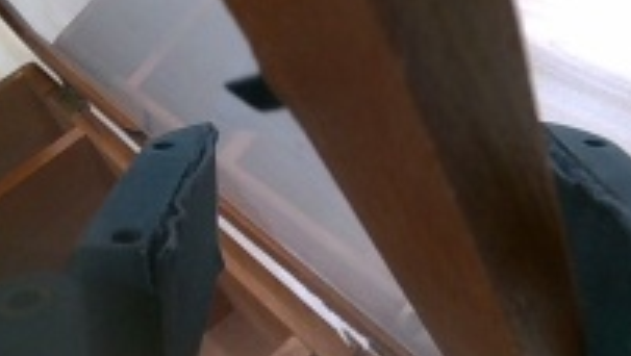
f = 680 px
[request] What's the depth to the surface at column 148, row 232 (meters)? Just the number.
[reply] 0.075
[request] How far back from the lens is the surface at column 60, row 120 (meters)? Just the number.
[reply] 0.258
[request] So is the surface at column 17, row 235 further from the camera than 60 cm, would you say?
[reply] no
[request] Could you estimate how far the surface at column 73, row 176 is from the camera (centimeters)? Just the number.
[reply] 24.2
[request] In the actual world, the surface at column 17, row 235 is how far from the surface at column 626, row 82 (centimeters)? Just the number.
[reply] 23.1
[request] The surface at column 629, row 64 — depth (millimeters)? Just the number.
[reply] 265
